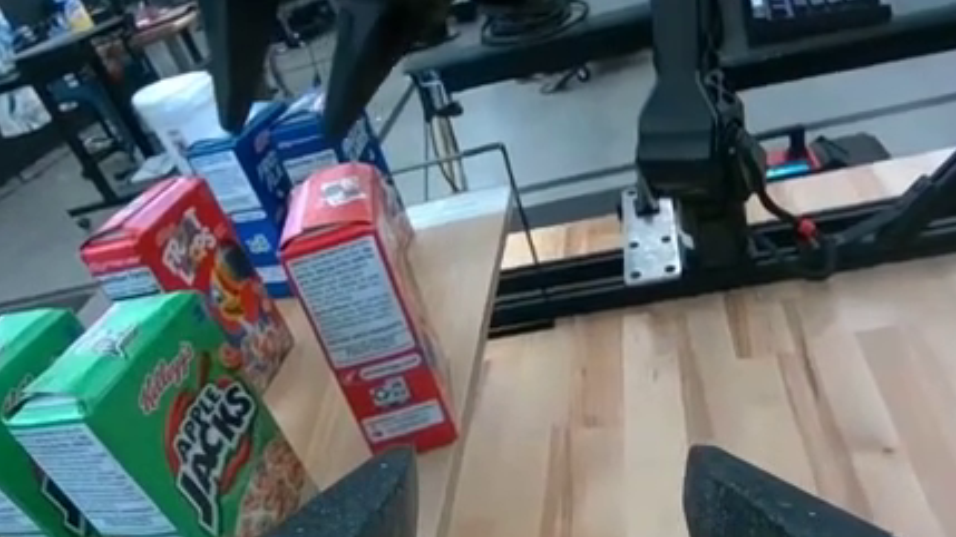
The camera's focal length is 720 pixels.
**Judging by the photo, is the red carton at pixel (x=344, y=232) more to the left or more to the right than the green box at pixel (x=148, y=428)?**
right

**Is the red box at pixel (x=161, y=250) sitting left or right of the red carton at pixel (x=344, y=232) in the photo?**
left

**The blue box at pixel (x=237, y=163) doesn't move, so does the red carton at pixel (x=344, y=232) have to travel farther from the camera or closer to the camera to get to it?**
farther

